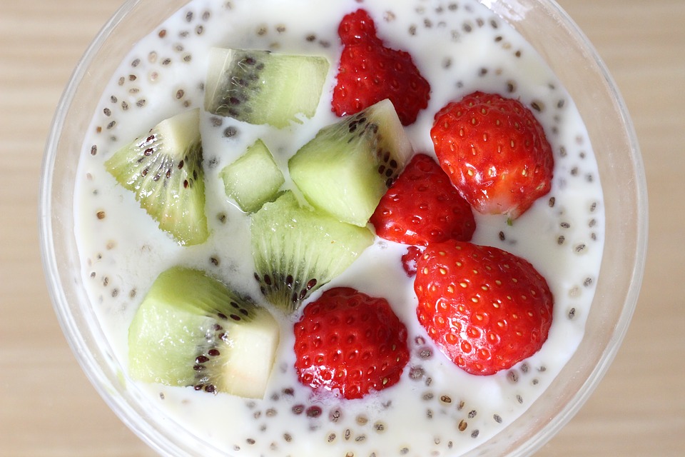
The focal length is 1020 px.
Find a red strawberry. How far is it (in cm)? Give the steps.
Pixel: (482, 305)
Endpoints: (419, 259), (539, 348)
Span in pixels = sqrt((539 - 419)**2 + (348 - 259)**2) = 149 px
Real span ~ 2.4 cm
Depth = focal length * real span / span in pixels = 1020 * 2.4 / 149 = 16.4 cm
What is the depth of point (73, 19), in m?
0.20
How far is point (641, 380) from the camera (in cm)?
19.9
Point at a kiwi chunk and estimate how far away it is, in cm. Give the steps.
Pixel: (201, 337)
Endpoints: (135, 315), (274, 358)
Span in pixels = sqrt((274 - 135)**2 + (358 - 315)**2) = 145 px
Real span ~ 2.3 cm
Depth = focal length * real span / span in pixels = 1020 * 2.3 / 145 = 16.2 cm
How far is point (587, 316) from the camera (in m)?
0.18
